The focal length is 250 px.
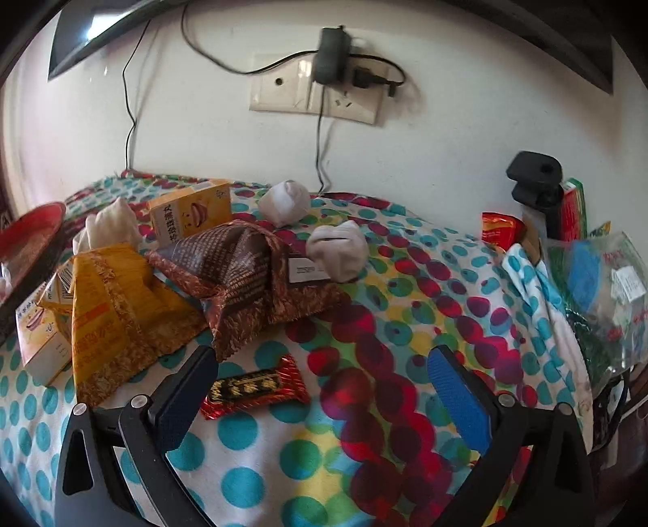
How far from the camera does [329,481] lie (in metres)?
0.095

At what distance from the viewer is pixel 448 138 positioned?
0.838 ft

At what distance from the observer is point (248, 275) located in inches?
5.01

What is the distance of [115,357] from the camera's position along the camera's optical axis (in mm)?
104

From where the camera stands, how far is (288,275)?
0.145 m

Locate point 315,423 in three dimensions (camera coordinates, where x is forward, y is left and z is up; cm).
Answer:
(12.3, 0.4, -8.3)

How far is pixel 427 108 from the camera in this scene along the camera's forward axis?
0.780 feet

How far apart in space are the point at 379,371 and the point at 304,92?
1.015 ft

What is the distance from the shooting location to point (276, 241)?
141 mm

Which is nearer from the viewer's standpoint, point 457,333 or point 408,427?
point 408,427

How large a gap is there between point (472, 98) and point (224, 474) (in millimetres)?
419

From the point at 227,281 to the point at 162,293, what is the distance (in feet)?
0.187

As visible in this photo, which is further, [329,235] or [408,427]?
[329,235]

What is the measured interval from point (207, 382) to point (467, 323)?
0.676 feet

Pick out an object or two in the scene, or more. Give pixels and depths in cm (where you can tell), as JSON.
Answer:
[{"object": "green plastic bag", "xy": [595, 276]}, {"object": "brown packet", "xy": [242, 276], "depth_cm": 12.7}, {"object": "socket", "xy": [316, 87]}, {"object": "red candy wrapper", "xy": [254, 386], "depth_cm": 11.8}, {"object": "yellow packet", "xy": [118, 300], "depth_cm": 10.8}, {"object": "black clamp", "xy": [534, 178]}]

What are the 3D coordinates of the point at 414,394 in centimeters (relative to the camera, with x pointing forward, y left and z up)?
(14.2, -6.0, -7.8)

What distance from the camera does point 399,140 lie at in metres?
0.274

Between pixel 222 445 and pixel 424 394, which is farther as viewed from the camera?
pixel 424 394
